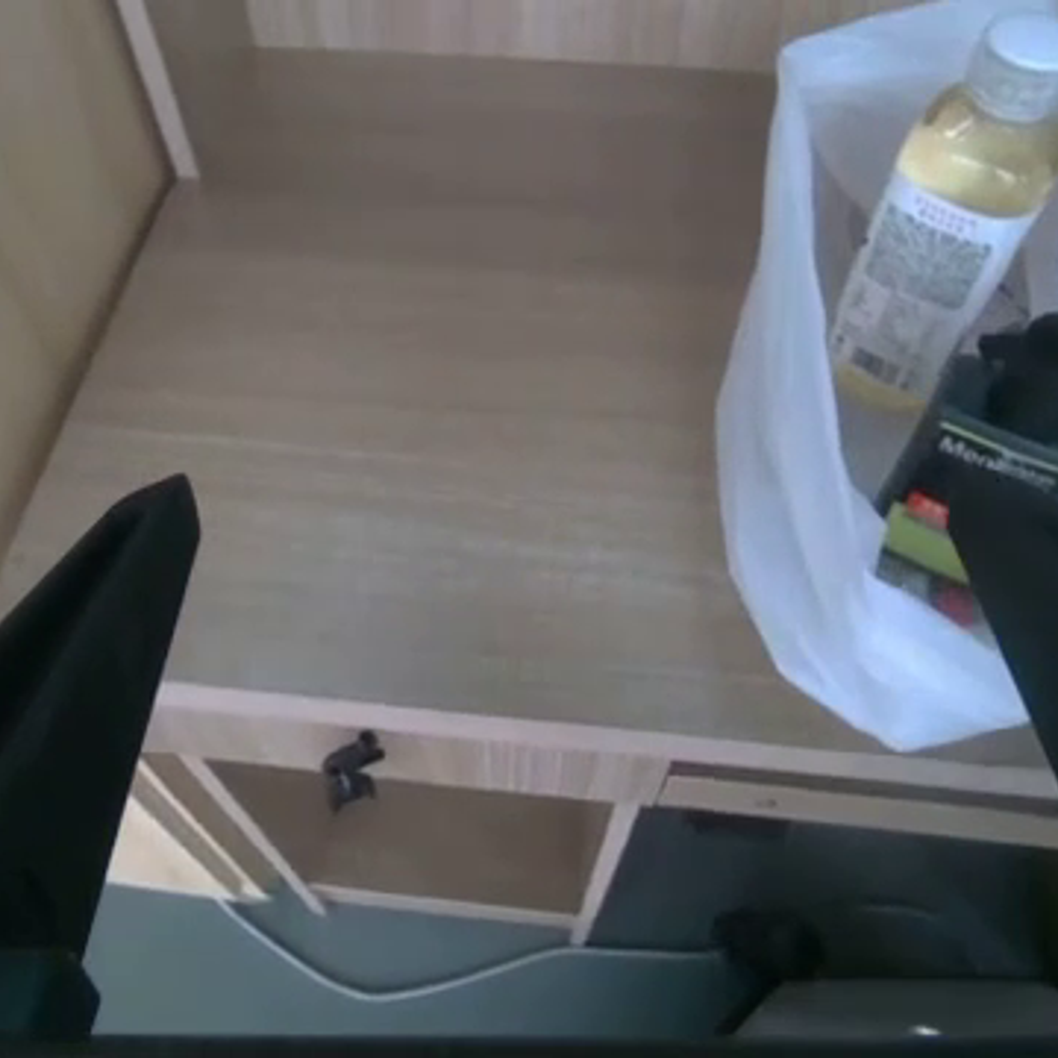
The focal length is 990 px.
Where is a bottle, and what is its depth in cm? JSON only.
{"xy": [985, 151], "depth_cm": 37.8}
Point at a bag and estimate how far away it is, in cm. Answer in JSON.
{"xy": [868, 648], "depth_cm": 33.7}
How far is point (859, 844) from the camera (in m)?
1.076
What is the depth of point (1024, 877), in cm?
105.0
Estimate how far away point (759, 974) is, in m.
1.007
